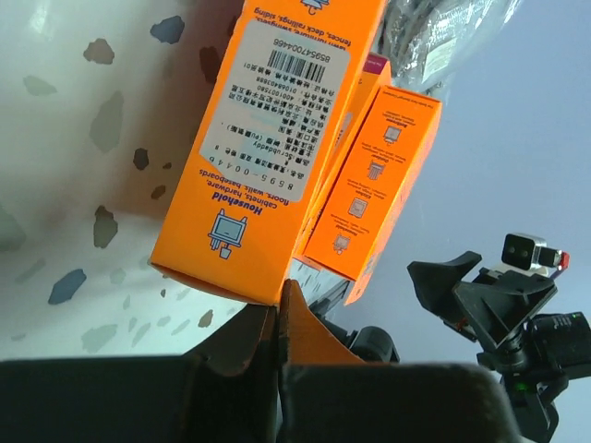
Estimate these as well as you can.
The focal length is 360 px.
- The spot at <320, 104> — depth? (Unit: inches) Roughly is fine. Leave out the unit.
= 4
- Between the spot at <318, 340> and the spot at <432, 167>, what's closest to the camera?
= spot at <318, 340>
- What depth does the camera see the spot at <442, 290> at? (Unit: inches) Roughly is fine. Leave out the unit.
= 17
- Need depth of the spot at <442, 241> from the camera. (Unit: inches) Roughly is fine. Leave out the unit.
= 31
- Can you tell how far the spot at <55, 271> is from the camera? (Unit: inches) Roughly is fine. Leave out the unit.
= 5
- So how far away from us is the spot at <501, 191> in this picture? (Unit: inches) Roughly is fine. Leave out the unit.
= 29
- Quick check: how far is the spot at <501, 191> from the spot at <442, 241>? (Unit: inches) Roughly is fine. Leave out the unit.
= 6
